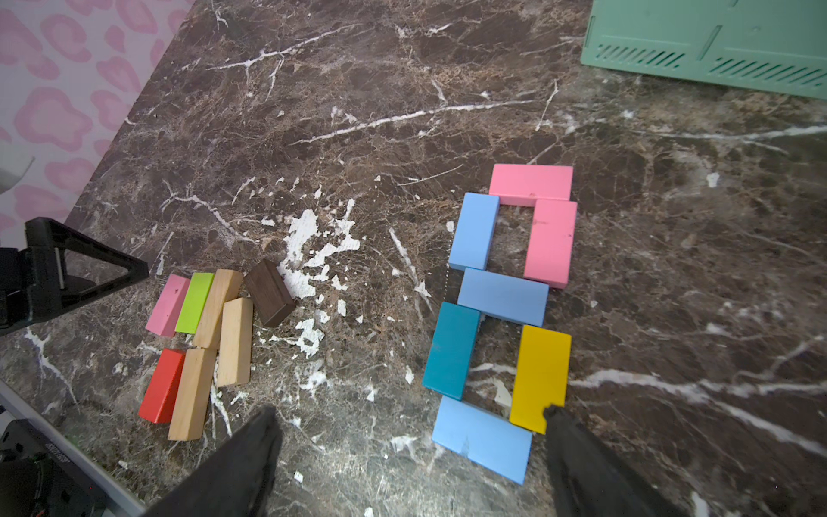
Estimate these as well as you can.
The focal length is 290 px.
Along the approach direction, how far must the gripper still advance to reach the yellow block located at (542, 371)? No need to be exact. Answer: 78 millimeters.
How does the arm need to move the fingertips, in the gripper frame, to reach the light blue bottom block located at (483, 440)? No need to be exact. Answer: Right by 47 millimeters; down by 95 millimeters; forward by 57 millimeters.
Say the depth of the figure eight located at (503, 296). No need to be exact. Answer: 212 millimeters.
Checking alignment with the figure eight located at (503, 296): does the arm go left or right? Answer: Right.
Determine whether the yellow block located at (542, 371) is positioned to the right of the gripper in the frame. Answer yes or no. Answer: Yes.
